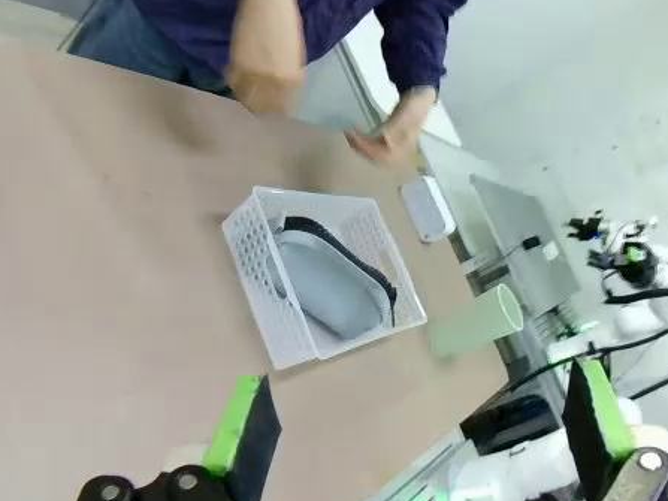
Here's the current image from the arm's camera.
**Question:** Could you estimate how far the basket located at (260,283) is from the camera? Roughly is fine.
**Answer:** 0.6 metres

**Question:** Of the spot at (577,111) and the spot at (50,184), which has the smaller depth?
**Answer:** The spot at (50,184)

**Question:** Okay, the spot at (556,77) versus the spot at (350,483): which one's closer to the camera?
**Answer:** The spot at (350,483)

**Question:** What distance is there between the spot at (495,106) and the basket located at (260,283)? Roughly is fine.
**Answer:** 3.3 metres

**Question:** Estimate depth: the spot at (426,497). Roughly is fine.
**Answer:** 0.9 metres

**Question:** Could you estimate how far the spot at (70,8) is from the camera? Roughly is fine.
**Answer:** 1.6 metres

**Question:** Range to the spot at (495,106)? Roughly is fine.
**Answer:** 3.5 metres

